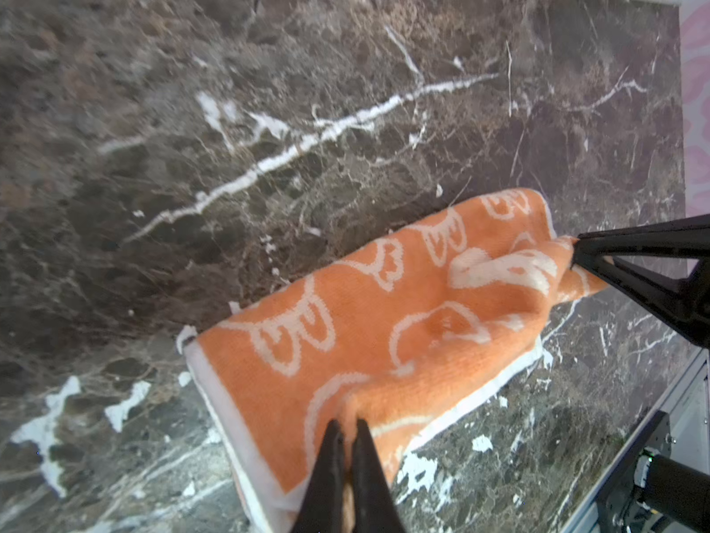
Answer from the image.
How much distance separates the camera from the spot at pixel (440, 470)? Roughly 22.9 centimeters.
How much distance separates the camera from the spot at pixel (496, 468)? Roughly 26.5 centimeters.
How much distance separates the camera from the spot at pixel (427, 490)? Roughly 22.3 centimeters.
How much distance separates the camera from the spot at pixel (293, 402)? Roughly 12.3 centimeters.
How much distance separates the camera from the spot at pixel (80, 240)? Roughly 11.8 centimeters.
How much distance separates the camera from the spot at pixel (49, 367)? Roughly 11.5 centimeters.
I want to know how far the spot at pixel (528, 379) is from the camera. Roughly 28.3 centimeters.
